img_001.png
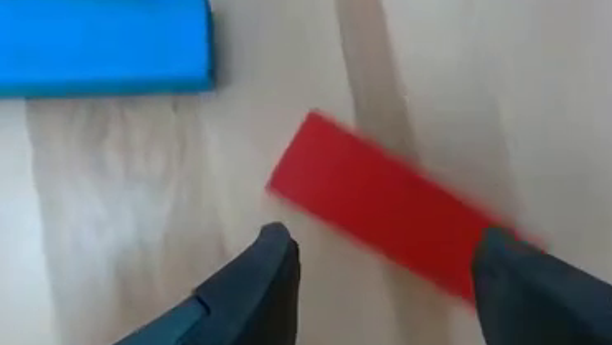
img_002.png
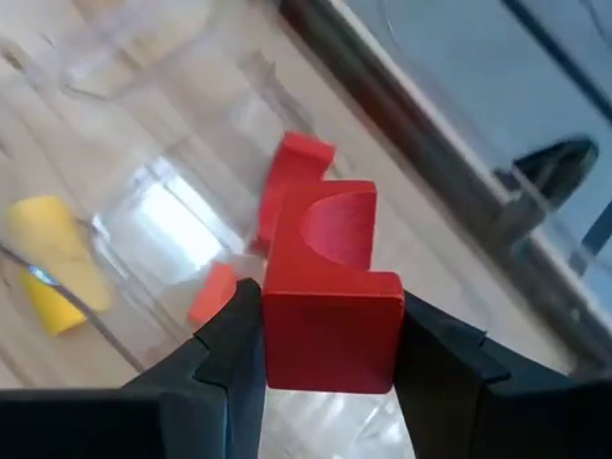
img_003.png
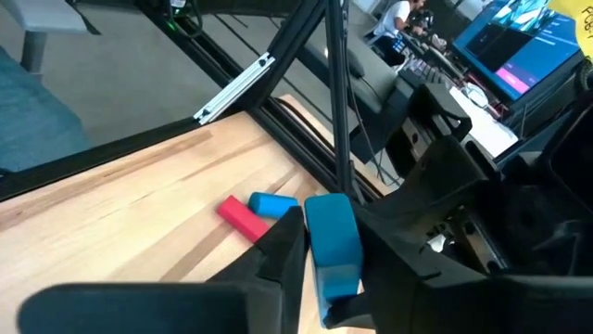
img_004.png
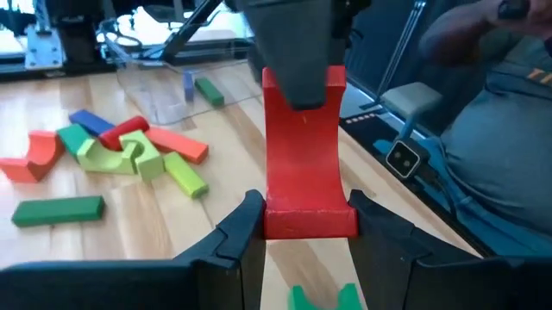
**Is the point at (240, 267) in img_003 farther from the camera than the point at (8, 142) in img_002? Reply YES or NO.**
NO

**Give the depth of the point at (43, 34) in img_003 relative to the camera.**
22.9 in

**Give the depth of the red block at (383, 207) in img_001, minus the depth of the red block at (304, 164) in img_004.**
1.7 in

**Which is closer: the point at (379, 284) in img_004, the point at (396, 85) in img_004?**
the point at (379, 284) in img_004

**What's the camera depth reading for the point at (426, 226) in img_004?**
14.1 in

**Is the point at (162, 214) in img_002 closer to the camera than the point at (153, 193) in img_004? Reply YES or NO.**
YES

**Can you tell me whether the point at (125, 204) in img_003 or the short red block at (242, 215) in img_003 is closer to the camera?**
the point at (125, 204) in img_003

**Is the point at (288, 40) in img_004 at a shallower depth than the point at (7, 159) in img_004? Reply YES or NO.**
YES

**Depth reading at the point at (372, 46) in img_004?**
86.2 in

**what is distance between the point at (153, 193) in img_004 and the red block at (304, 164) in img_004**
11.1 in

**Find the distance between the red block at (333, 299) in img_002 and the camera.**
3.3 in

